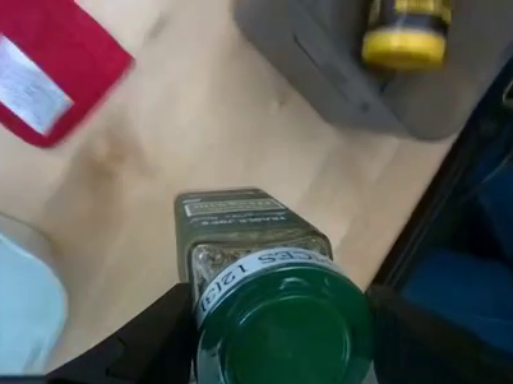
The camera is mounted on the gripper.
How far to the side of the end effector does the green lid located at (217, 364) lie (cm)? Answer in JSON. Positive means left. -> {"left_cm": 1.3}
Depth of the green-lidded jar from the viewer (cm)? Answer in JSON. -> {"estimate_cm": 9.1}
